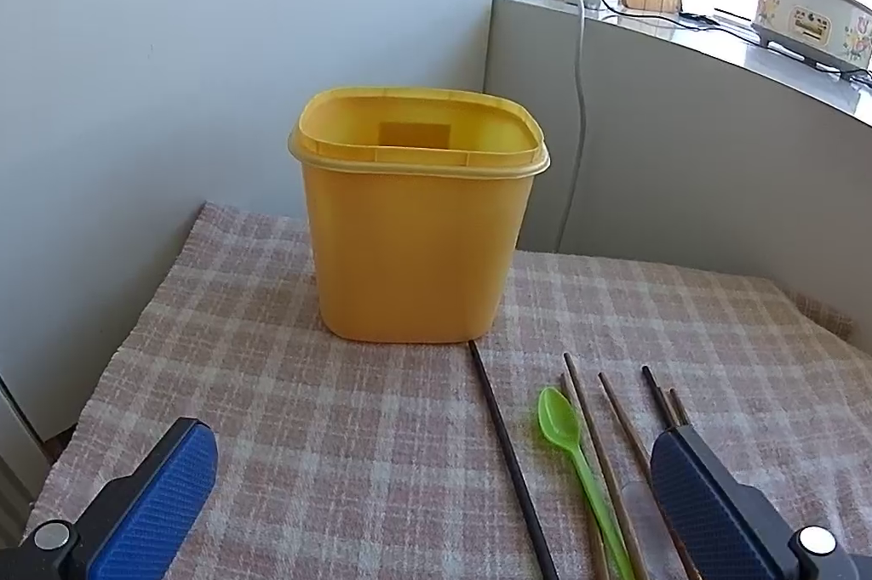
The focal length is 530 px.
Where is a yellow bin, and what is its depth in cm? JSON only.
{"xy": [415, 179], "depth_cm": 25.9}
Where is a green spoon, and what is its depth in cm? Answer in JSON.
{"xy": [561, 425], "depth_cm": 28.4}
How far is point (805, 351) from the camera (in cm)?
35.5
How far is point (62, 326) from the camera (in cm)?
36.7
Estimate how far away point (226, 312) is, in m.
0.351
